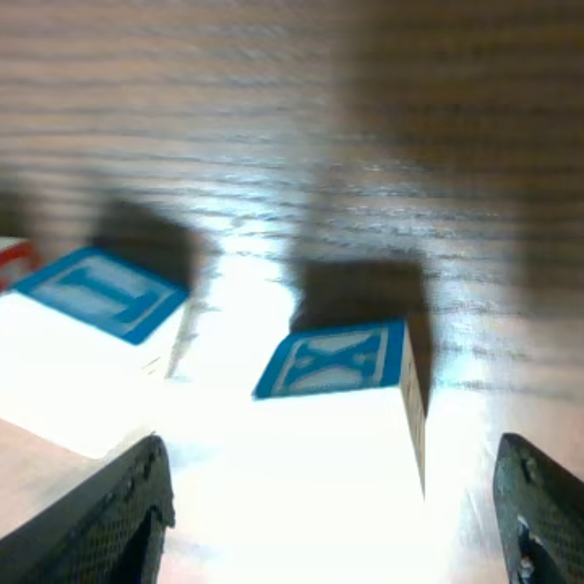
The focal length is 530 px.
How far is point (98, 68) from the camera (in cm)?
11.3
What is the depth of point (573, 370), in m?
0.12
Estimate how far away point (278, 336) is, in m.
0.13
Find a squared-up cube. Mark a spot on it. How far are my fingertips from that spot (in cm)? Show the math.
Where the fingertips would meet: at (323, 483), depth ≈ 9.5 cm
Squared-up cube: at (86, 326), depth ≈ 10.5 cm
Forward = object depth − fingertip depth = 10.5 − 9.5 = 1.0 cm
Right of the fingertips ≈ -4.7 cm
Down from the fingertips ≈ -2.7 cm
Distance = √(forward² + right² + down²) = √(1.0² + (-4.7)² + (-2.7)²) = 5.5 cm
